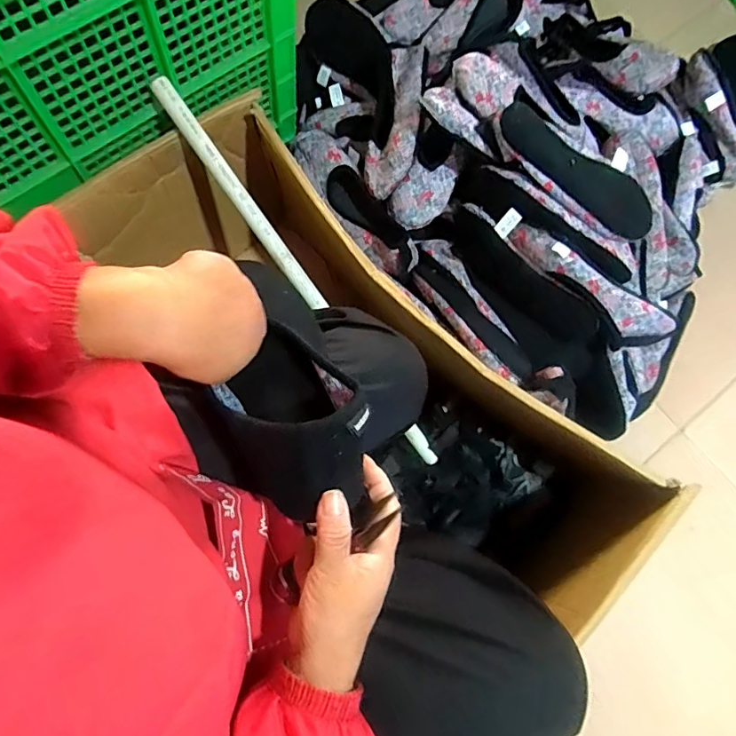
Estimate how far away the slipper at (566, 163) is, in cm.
66.9
